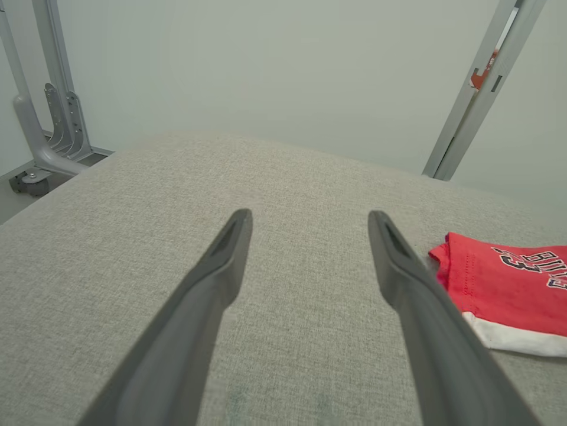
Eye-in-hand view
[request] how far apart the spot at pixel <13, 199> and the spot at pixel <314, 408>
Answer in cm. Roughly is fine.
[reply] 100
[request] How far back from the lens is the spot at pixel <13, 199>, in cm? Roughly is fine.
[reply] 80
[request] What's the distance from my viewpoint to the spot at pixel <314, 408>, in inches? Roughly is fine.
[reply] 6
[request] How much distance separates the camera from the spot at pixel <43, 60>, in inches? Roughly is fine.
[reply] 29
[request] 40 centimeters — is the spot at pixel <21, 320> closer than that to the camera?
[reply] yes
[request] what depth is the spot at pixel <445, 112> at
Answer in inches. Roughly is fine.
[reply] 24
